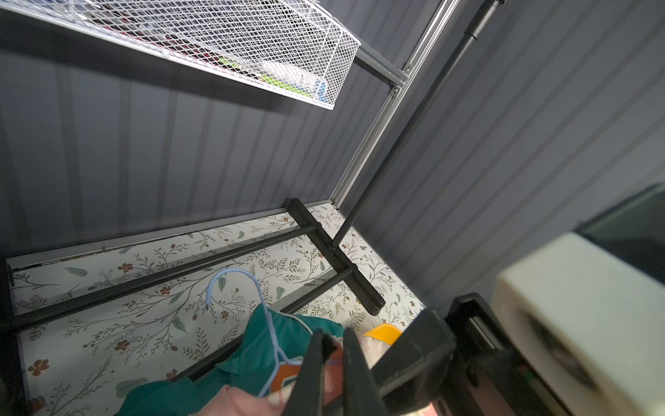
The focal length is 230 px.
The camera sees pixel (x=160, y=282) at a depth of 15.1 in.
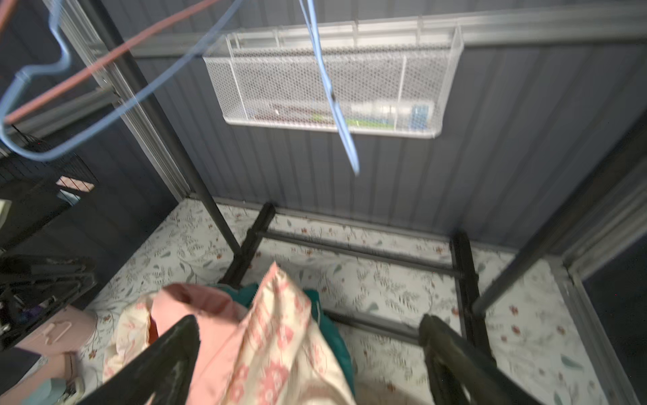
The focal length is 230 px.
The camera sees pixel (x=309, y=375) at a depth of 12.4 in.
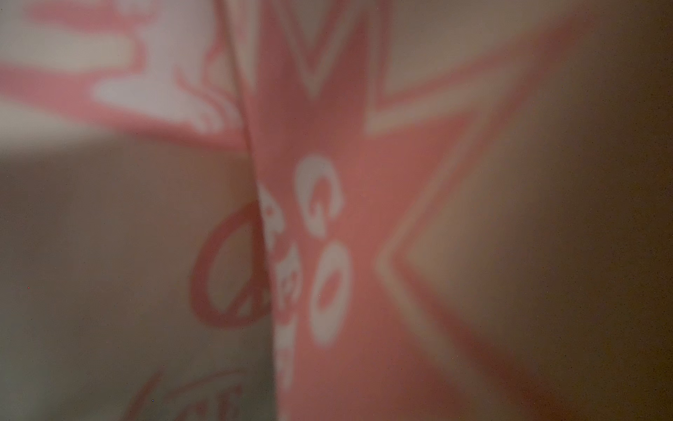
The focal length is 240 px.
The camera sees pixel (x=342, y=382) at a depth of 2.0 in.
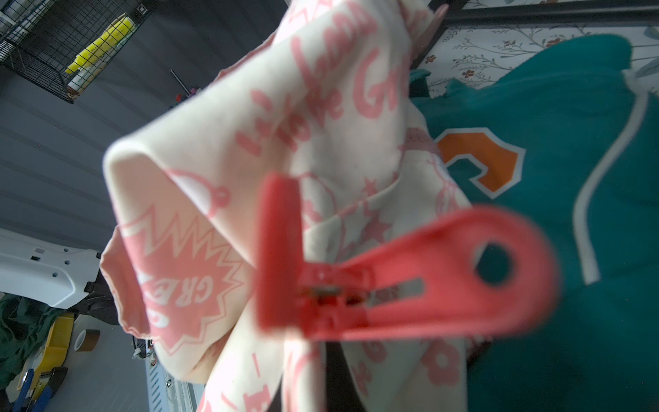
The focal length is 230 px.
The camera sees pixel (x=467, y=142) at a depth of 6.1 in.
